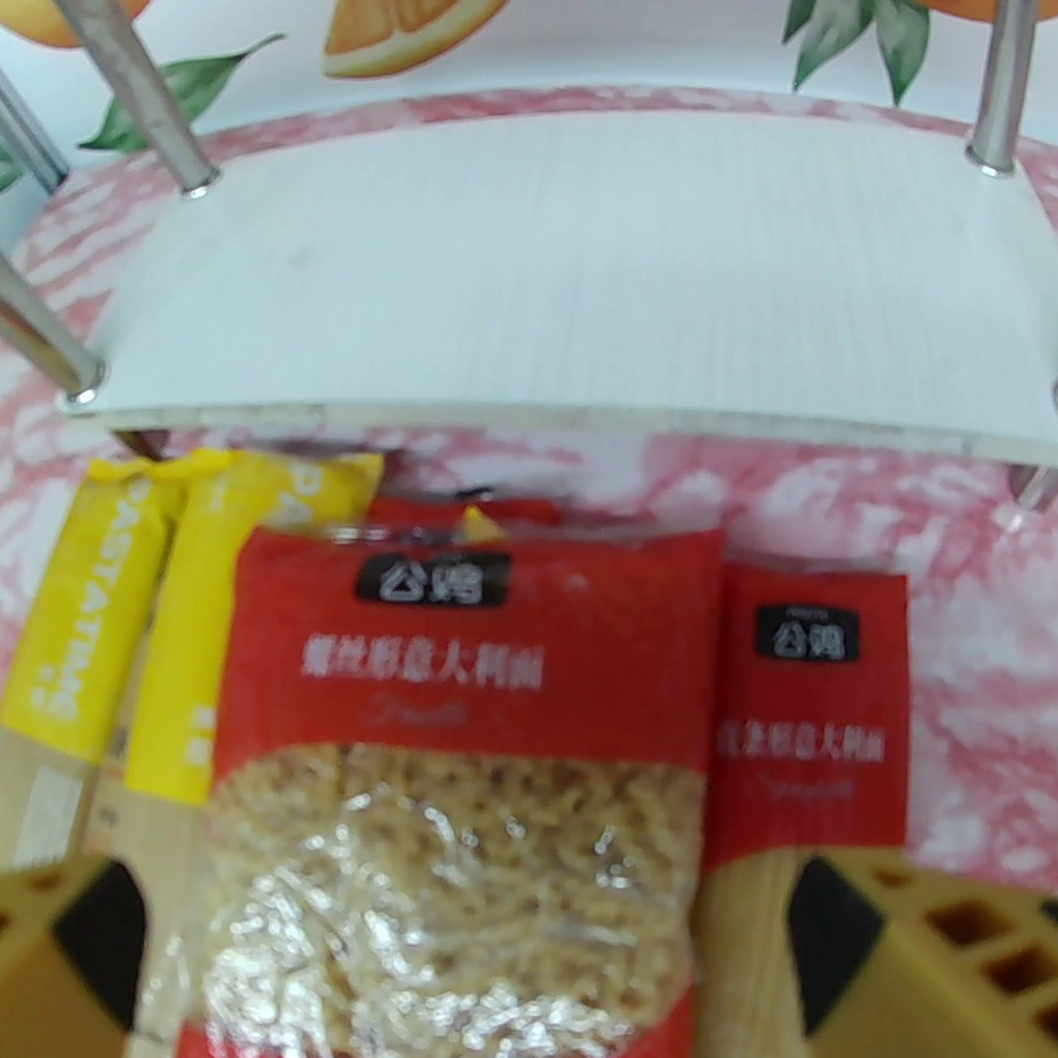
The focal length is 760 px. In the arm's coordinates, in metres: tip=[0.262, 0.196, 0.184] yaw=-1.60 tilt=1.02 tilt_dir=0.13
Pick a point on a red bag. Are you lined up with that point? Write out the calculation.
Red bag: at (468, 727)
Spot straight below the gripper: (583, 931)
Offset right in the image ≈ -0.031 m
Offset up in the image ≈ 0.061 m
Image right, in the arm's axes = (cos(yaw), sin(yaw)) = (cos(-1.60), sin(-1.60)) = (-0.029, -1.000)
Image up, in the arm's axes = (-sin(yaw), cos(yaw)) = (1.000, -0.029)
Move = offset right · image right + offset up · image up = -0.031 · (-0.029, -1.000) + 0.061 · (1.000, -0.029) = (0.062, 0.029) m
Target = tip + move = (0.262, 0.196) + (0.062, 0.029) = (0.324, 0.225) m
Length of the move = √(0.062² + 0.029²) = 0.068 m
Lined up (within 0.02 m)? 0.068 ≥ 0.02, so no
